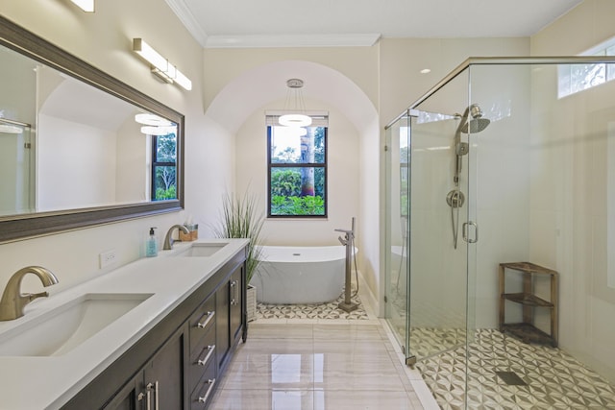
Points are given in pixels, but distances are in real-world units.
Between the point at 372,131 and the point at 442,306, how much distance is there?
1894mm

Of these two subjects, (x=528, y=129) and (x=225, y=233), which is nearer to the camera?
(x=528, y=129)

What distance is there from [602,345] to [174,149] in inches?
132

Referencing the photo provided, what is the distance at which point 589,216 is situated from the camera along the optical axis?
2.08m

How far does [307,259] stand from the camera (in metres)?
3.39

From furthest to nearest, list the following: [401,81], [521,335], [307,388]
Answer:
1. [401,81]
2. [521,335]
3. [307,388]

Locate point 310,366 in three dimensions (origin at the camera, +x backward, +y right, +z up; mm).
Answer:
(-2193, 25, -1198)

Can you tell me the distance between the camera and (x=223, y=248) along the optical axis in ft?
7.22

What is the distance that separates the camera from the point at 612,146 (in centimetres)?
198

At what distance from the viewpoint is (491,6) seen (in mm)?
2389

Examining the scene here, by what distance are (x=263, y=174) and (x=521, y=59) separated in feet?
10.0

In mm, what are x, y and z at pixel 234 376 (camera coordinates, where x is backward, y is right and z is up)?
(-2070, -508, -1204)

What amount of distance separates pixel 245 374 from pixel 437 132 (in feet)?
7.82

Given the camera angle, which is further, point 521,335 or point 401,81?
point 401,81

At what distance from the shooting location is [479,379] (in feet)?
6.55

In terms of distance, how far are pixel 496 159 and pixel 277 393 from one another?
2325 mm

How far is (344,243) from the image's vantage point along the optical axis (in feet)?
10.6

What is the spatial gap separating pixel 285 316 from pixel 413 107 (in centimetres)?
227

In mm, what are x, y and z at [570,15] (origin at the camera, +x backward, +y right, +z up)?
(-2426, 2156, 1553)

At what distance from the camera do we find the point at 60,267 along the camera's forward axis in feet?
4.22

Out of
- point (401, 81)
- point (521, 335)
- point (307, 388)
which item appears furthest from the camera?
point (401, 81)

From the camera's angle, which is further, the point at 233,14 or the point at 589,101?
the point at 233,14

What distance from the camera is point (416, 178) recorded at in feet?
7.76
